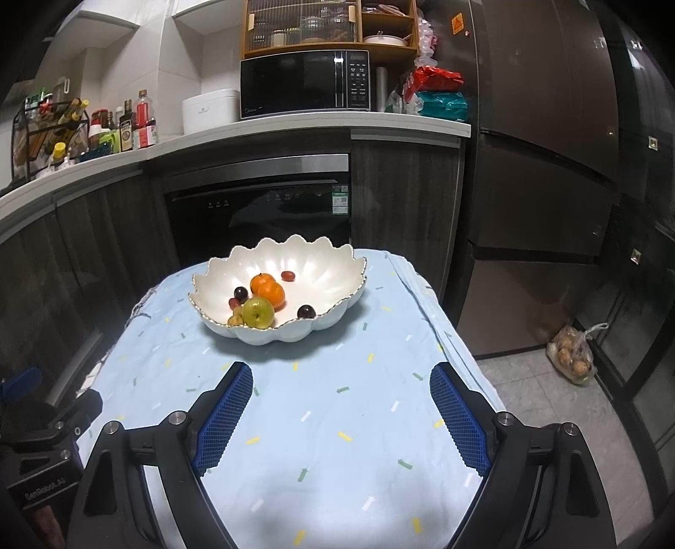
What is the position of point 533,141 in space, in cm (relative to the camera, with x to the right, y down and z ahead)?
(52.6, -41.0, 47.5)

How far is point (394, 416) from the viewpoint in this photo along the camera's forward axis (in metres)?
0.25

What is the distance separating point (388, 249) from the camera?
77.4cm

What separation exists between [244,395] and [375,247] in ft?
2.33

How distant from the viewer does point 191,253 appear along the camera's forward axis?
756mm

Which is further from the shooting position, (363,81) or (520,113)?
(363,81)

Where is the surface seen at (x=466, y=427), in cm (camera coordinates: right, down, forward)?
(4.2, 4.6, 7.2)

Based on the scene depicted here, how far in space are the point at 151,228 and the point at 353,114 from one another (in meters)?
0.69

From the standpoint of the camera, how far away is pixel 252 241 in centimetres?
74.8

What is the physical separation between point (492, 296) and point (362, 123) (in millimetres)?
636

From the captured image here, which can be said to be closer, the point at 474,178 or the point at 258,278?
the point at 258,278

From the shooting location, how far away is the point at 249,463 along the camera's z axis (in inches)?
7.78

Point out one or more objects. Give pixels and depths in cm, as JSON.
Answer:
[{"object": "black microwave", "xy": [304, 85], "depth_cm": 64.3}]

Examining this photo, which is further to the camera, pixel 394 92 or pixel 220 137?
pixel 394 92

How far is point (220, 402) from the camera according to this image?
0.08 metres

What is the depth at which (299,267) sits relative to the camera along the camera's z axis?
50.1 centimetres

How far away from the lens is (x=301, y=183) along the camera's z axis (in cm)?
66.0
